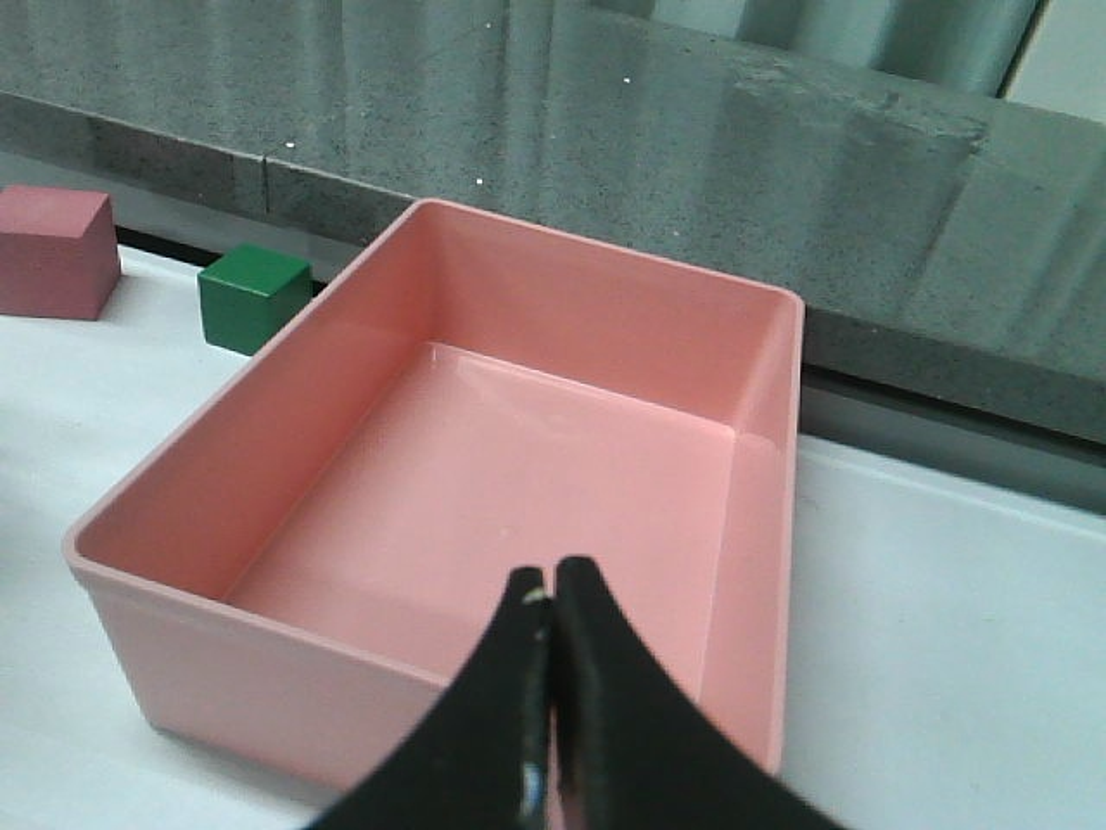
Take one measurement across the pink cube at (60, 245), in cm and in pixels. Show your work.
Real size ≈ 8.1 cm
Edge pixels: (60, 189), (60, 317)
Size in pixels = 317 − 189 = 128 px
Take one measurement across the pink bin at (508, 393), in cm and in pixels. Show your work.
Real size ≈ 25.3 cm
Edge pixels: (122, 482), (791, 513)
Size in pixels = √((791 − 122)² + (513 − 482)²) = 670 px
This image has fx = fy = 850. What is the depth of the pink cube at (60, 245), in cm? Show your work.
Depth = focal length × real size ÷ size in pixels = 850 × 8.1 ÷ 128 = 53.8 cm
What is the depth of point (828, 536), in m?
0.48
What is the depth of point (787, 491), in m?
0.36
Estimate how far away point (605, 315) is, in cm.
52.5
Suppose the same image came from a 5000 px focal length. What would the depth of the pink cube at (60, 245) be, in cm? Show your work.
Depth = focal length × real size ÷ size in pixels = 5000 × 8.1 ÷ 128 = 316.4 cm
